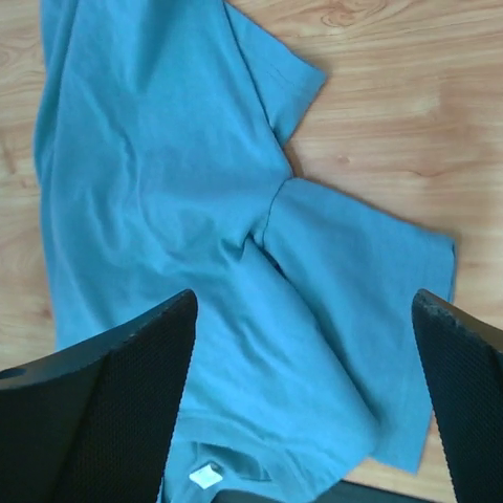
How far into the scene is the blue cloth at x=173, y=104, counting from the camera?
[a] 70.5cm
[b] 33.2cm
[c] 15.6cm
[d] 149.5cm
[b] 33.2cm
The blue cloth at x=173, y=104, relative to the gripper: left side or right side?
[a] right
[b] left
[b] left
